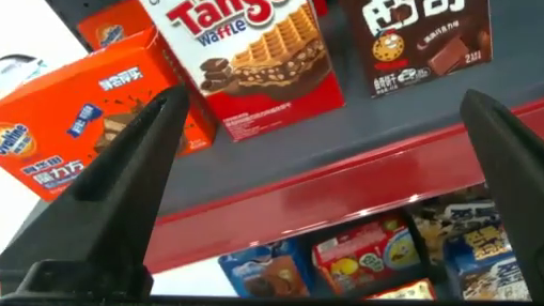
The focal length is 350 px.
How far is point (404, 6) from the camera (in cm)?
22.1
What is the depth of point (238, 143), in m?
0.29
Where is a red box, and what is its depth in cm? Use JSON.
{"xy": [357, 258], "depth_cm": 56.9}
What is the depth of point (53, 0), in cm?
45.6
